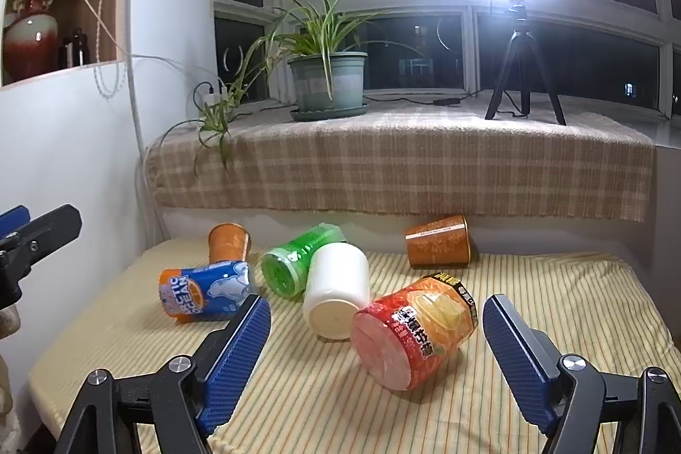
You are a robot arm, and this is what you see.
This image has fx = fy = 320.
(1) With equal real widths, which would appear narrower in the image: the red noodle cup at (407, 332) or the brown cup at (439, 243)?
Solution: the brown cup
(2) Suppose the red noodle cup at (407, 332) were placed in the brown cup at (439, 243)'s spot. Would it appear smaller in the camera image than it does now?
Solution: yes
